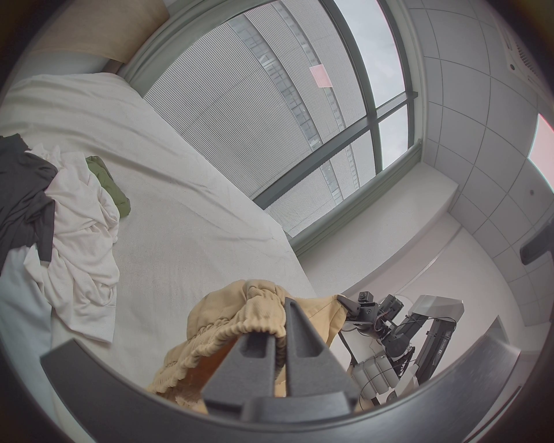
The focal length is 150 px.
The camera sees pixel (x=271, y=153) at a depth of 1.29 m.
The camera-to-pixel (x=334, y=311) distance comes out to 0.26 m.
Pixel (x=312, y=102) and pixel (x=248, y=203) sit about 1.04 m from each other.
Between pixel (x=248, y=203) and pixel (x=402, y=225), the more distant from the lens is pixel (x=402, y=225).
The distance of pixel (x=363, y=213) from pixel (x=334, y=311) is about 2.12 m.
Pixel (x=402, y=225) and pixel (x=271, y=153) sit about 1.92 m from each other.
